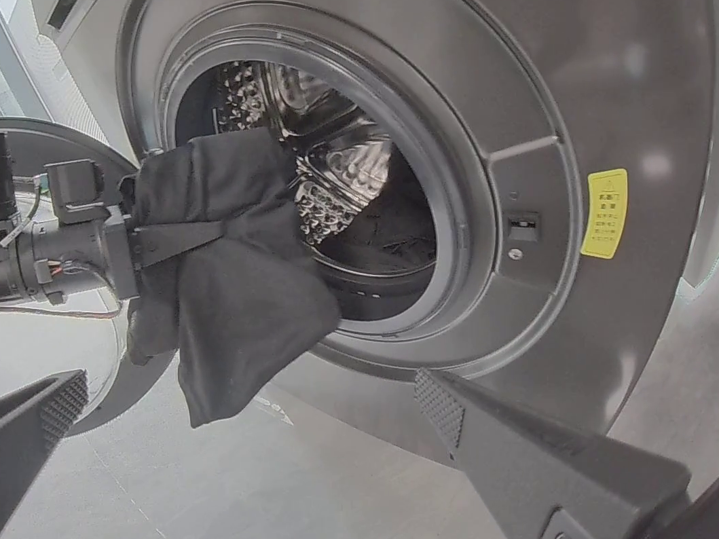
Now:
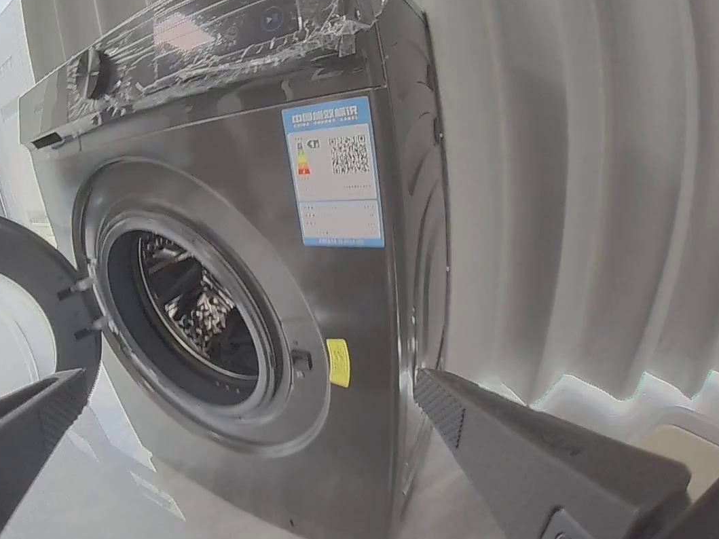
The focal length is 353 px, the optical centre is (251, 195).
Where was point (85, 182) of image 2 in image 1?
[122, 30]
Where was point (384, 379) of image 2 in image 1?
[679, 230]
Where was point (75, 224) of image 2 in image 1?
[123, 106]
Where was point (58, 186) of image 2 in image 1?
[91, 63]
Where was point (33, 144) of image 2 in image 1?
[52, 25]
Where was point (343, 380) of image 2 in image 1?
[606, 247]
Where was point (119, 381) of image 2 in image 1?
hidden
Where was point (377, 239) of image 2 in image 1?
out of view
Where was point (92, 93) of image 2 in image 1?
out of view
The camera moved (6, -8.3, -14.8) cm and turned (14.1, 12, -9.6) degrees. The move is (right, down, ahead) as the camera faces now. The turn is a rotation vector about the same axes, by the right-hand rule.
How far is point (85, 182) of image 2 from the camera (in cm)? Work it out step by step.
Match in image 1: (122, 30)
Lens distortion: too large to triangulate
Depth by eye ~ 46.4 cm
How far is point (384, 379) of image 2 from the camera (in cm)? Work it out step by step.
Match in image 1: (679, 230)
Lens distortion: too large to triangulate
Depth by eye ~ 28.0 cm
